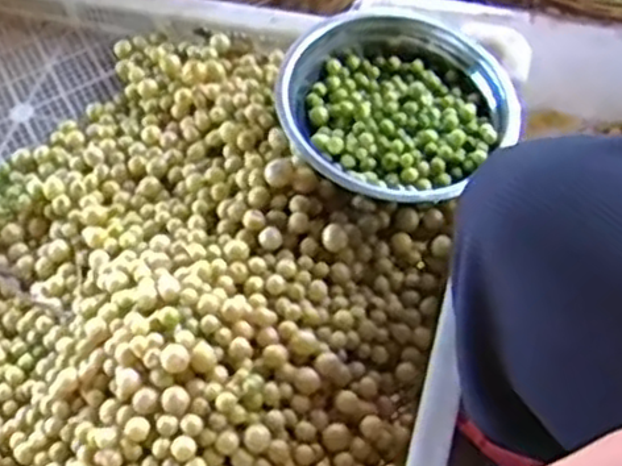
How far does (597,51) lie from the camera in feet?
3.080

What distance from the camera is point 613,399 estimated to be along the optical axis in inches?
19.16

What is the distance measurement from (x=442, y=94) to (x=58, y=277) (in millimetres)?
331

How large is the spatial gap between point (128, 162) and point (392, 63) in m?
0.233

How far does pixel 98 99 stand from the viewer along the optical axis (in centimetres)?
75.8

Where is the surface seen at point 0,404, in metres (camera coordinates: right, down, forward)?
(-0.221, 0.121, 0.613)

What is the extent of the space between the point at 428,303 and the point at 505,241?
159 mm

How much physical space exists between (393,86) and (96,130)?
260 millimetres

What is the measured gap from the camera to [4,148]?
74.9 centimetres

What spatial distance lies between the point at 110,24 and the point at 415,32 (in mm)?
301

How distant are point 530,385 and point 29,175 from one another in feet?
1.454

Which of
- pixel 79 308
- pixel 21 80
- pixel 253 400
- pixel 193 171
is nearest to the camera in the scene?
pixel 253 400

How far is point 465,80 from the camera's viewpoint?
0.683m

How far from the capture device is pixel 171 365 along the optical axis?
554mm

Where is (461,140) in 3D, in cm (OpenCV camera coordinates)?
(11.5, -7.2, 64.8)

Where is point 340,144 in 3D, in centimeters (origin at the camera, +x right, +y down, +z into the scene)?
(2.2, -6.9, 65.3)

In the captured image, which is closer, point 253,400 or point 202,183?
point 253,400

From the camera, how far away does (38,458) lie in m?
0.575

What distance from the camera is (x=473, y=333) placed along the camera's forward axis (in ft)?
1.701

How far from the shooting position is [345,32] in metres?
0.691

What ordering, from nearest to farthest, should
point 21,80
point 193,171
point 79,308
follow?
1. point 79,308
2. point 193,171
3. point 21,80
